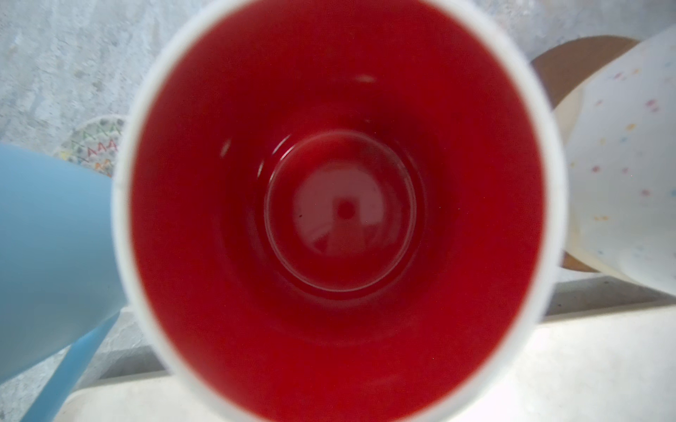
To face the light blue cup head-on, the hand should translate 89mm to the left and 31mm up.
From where the picture was taken, the light blue cup is about 79mm away.
